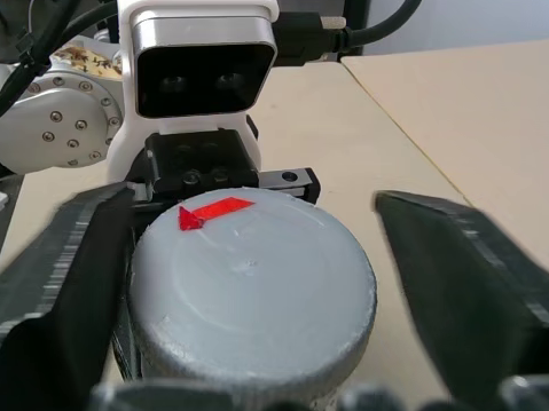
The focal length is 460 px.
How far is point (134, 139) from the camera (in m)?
0.174
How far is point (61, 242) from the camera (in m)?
0.068
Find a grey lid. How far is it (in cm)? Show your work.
Location: (253, 300)
Endpoints: (132, 275), (375, 302)
Apparent size = √((375 − 132)² + (302 − 275)²) = 244 px
Actual size ≈ 4.7 cm
Depth = focal length × actual size ÷ apparent size = 460 × 4.7 ÷ 244 = 8.9 cm
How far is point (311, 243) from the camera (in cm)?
9.5
